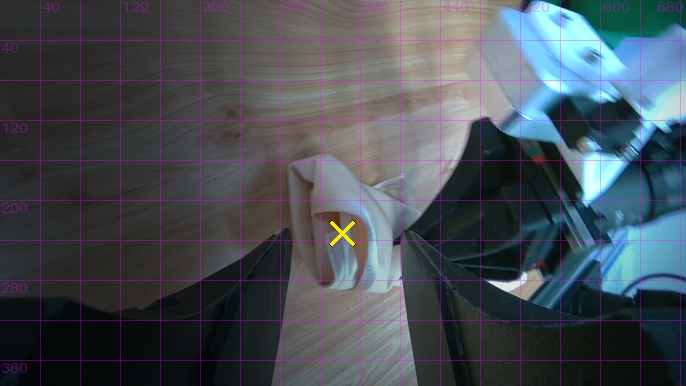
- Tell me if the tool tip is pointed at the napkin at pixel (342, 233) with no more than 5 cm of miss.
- Yes
